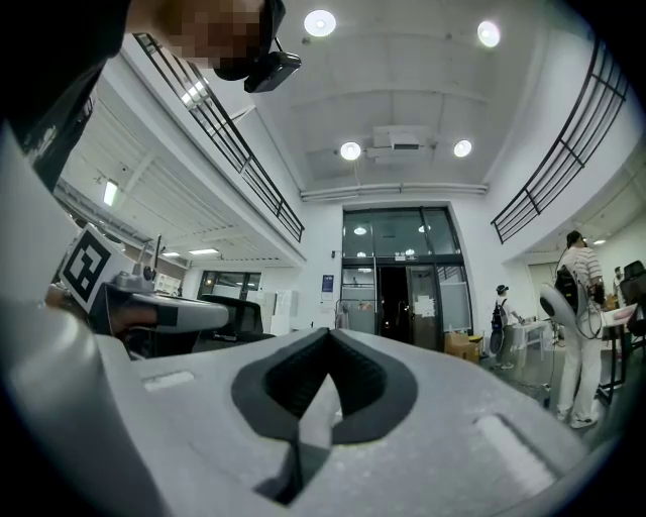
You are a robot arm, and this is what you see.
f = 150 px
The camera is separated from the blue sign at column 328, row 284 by 398.8 centimetres.
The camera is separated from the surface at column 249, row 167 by 246.2 centimetres.
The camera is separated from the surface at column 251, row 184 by 272.6 centimetres.
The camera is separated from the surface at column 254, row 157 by 254.0 centimetres.
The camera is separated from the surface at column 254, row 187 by 284.6 centimetres.
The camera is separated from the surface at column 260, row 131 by 286.4 centimetres.
